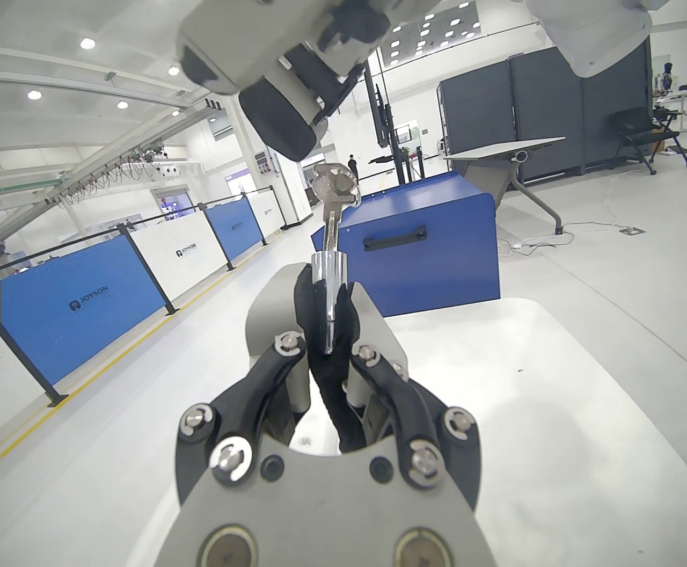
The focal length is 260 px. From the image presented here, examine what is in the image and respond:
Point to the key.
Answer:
(334, 187)

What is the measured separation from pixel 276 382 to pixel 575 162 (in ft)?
15.66

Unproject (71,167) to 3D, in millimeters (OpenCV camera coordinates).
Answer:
(-5165, -2435, 4767)

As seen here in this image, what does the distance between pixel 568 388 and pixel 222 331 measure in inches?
94.37

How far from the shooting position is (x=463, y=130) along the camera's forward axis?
132.45 inches

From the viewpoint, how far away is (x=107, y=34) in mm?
3314

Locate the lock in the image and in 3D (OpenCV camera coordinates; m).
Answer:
(327, 280), at (0.000, -0.004, 0.124)

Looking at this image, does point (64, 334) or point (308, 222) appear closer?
point (64, 334)

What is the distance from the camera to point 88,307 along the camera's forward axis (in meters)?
2.46

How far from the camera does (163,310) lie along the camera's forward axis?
3350mm

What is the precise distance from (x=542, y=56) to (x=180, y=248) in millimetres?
5218

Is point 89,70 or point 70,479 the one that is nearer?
point 70,479

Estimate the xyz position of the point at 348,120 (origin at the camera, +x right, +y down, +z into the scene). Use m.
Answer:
(0.452, -3.891, 5.836)

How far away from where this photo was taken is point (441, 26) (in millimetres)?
4503

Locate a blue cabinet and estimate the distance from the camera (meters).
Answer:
[429,257], 0.579 meters

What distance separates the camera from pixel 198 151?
621.5cm

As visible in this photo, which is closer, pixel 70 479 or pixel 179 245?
pixel 70 479

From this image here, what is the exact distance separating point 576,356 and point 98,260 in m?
3.61

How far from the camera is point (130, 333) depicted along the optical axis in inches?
115.90

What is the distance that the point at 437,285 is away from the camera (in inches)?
23.69
